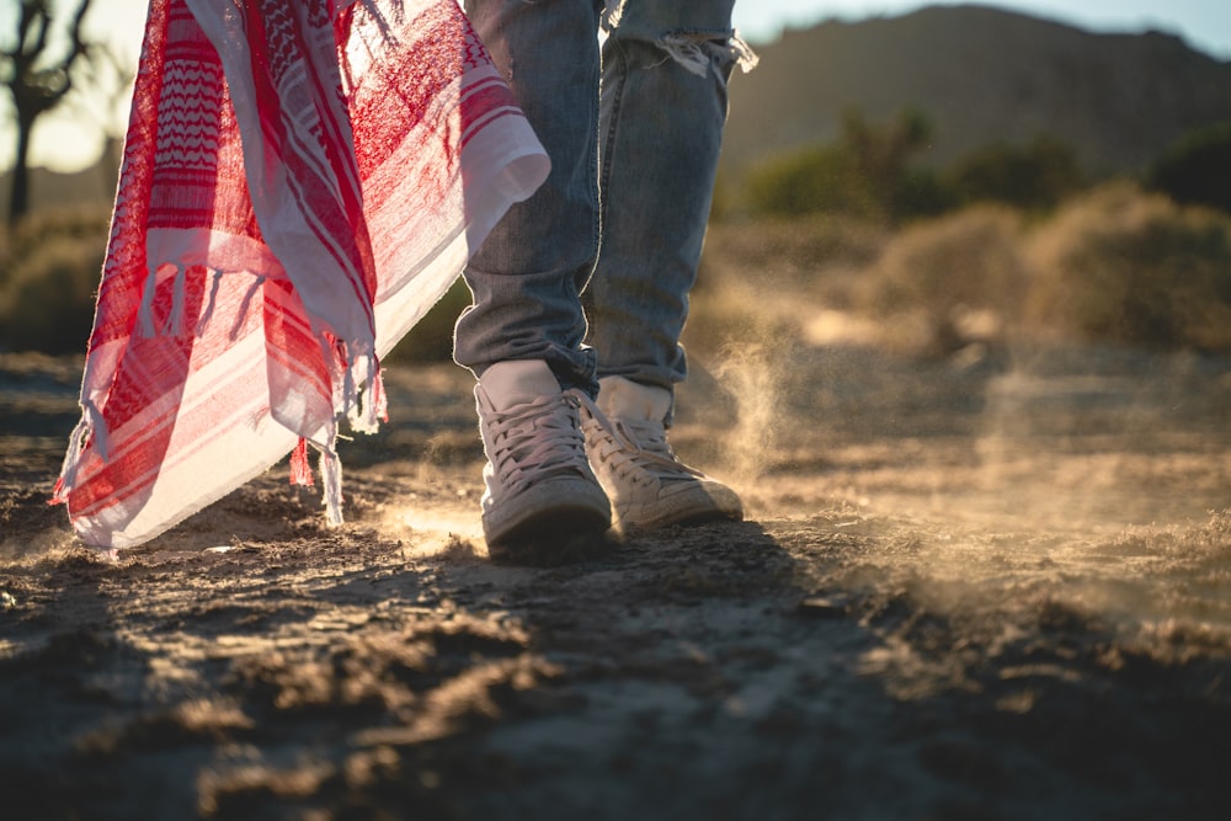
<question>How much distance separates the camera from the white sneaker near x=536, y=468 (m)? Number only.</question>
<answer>1.22</answer>
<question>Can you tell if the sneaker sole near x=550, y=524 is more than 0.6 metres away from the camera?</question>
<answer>Yes.</answer>
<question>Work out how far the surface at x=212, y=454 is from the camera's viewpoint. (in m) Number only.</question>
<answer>1.32</answer>
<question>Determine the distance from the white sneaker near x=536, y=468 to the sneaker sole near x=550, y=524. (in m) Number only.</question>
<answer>0.05</answer>
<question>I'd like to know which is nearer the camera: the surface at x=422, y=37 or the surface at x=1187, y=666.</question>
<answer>surface at x=1187, y=666</answer>
